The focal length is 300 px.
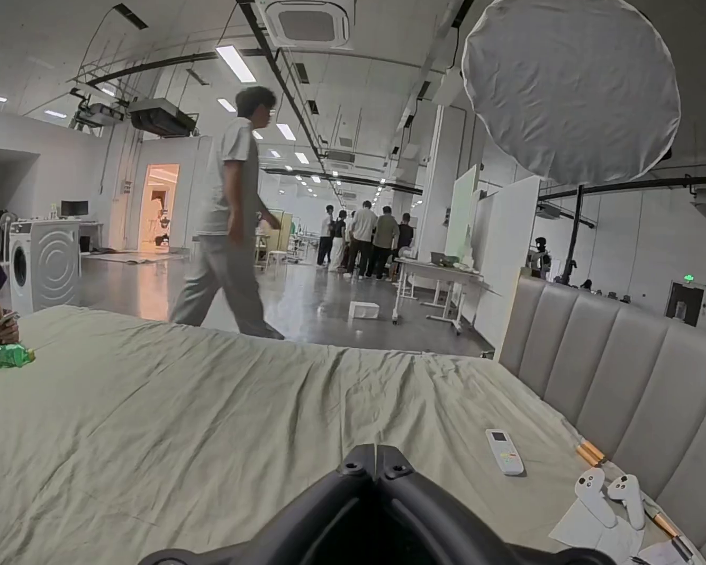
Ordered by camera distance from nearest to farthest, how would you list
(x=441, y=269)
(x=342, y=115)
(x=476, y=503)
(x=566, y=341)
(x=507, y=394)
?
(x=476, y=503) < (x=566, y=341) < (x=507, y=394) < (x=441, y=269) < (x=342, y=115)

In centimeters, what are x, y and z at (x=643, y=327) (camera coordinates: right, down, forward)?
(64.4, 7.7, 45.0)

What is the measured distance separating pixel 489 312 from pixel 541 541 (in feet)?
9.957

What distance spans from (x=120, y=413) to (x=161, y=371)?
20.7 centimetres

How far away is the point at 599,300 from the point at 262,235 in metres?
6.774

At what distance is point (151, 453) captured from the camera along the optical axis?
373 millimetres

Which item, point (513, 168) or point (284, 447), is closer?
point (284, 447)

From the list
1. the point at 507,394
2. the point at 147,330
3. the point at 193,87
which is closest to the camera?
the point at 507,394

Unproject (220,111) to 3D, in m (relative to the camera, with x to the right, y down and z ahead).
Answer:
(-3.477, -4.510, 6.679)

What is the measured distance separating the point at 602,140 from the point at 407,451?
1205mm

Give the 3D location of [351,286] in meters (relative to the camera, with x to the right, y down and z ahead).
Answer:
(-0.026, 0.075, 5.511)

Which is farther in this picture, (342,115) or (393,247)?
(342,115)

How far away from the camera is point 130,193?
629.5 cm

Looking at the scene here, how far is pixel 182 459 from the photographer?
381mm

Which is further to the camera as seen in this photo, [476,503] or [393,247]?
[393,247]

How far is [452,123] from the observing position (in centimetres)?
569.0

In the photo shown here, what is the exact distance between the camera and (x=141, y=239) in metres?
6.418

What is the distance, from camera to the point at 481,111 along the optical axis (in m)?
1.047

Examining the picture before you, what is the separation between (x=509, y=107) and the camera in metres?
0.952

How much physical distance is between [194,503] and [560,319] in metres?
0.966

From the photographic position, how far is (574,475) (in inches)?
15.88

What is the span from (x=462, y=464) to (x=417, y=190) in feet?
24.444

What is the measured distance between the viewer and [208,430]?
1.547 feet
